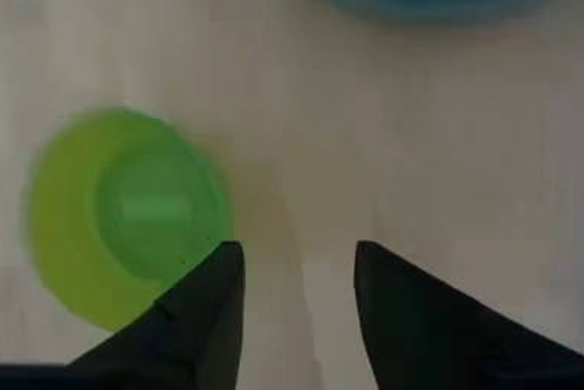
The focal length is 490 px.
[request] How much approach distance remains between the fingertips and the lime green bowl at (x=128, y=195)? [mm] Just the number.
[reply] 187
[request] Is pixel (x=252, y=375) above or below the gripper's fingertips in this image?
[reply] below
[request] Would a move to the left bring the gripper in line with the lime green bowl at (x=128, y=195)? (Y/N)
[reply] Y
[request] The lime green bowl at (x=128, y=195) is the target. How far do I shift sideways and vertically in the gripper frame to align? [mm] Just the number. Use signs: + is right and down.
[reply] [-94, 59]
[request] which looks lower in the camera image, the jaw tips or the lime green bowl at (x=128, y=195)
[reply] the jaw tips
